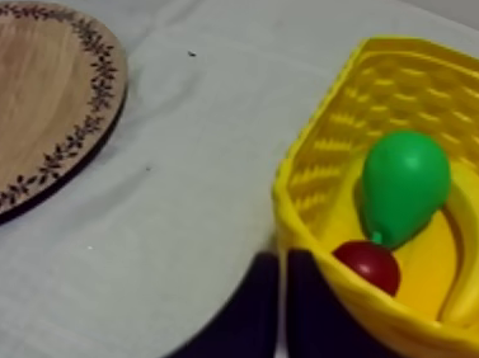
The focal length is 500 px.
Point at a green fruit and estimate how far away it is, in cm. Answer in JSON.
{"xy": [405, 169], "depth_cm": 31.1}
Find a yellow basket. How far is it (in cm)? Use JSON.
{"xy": [414, 86], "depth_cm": 34.9}
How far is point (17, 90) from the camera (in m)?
0.370
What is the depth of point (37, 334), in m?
0.239
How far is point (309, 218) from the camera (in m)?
0.299
